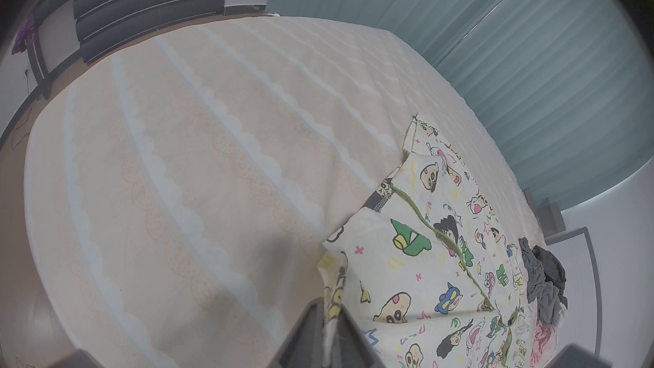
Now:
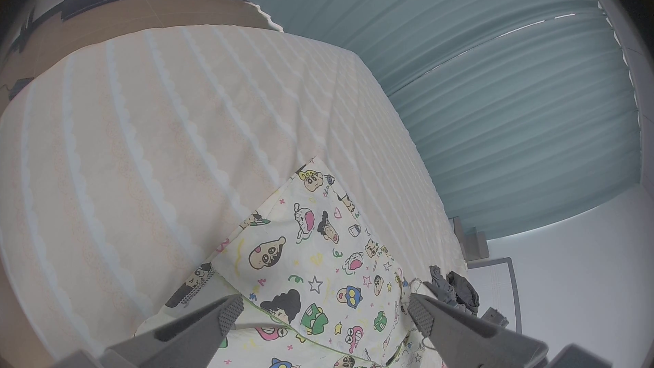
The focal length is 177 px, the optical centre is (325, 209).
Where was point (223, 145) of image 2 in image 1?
[314, 102]
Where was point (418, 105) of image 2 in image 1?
[466, 71]
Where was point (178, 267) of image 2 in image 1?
[289, 232]
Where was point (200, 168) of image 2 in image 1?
[297, 122]
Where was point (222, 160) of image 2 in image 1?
[318, 116]
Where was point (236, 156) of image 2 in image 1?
[330, 113]
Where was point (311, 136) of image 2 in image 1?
[391, 98]
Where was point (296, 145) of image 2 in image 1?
[382, 104]
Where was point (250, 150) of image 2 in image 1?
[342, 107]
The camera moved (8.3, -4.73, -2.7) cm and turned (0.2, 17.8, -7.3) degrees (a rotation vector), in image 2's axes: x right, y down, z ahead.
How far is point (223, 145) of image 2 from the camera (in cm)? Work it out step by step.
Match in image 1: (314, 102)
Lens distortion: too large to triangulate
Depth ≈ 21.4 cm
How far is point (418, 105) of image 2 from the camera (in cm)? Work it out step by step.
Match in image 1: (466, 71)
Lens distortion: too large to triangulate
Depth ≈ 109.5 cm
